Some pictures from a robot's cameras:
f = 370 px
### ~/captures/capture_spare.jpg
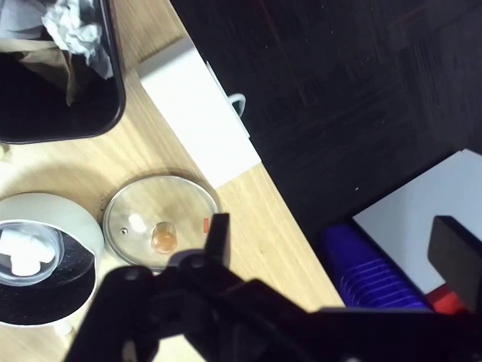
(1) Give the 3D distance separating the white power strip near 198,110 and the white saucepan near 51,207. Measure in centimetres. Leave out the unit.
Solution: 22.4
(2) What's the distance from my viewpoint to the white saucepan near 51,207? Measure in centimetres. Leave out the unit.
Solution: 48.0
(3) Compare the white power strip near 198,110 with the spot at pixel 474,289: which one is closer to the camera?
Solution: spot at pixel 474,289
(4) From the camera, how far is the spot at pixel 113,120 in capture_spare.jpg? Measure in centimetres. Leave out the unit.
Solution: 32.9
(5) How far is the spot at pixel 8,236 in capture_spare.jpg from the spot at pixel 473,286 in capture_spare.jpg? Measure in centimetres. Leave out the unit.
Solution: 49.5
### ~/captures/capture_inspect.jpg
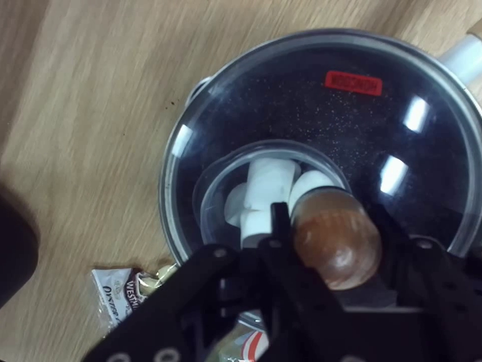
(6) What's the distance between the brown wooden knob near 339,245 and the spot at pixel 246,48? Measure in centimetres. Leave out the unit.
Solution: 16.2
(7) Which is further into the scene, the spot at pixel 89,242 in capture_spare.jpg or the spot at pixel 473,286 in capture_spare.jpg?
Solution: spot at pixel 89,242 in capture_spare.jpg
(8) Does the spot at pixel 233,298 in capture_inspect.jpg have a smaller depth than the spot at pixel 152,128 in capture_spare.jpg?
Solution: yep
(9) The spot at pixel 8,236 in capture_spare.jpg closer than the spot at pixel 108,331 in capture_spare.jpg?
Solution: nope
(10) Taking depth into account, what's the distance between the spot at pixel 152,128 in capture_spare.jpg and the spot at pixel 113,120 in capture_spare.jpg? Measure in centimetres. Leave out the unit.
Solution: 18.6
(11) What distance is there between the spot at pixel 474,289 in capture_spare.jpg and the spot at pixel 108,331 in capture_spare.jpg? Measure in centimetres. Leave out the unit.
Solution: 11.7
